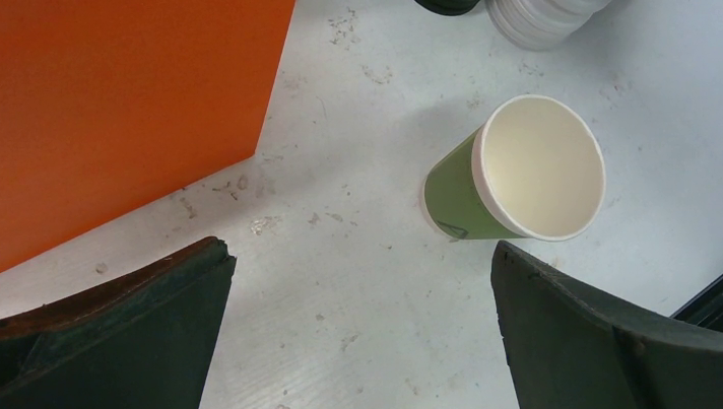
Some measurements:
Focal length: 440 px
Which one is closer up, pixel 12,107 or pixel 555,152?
Pixel 12,107
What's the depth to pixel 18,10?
95 mm
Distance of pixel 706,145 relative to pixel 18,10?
580 mm
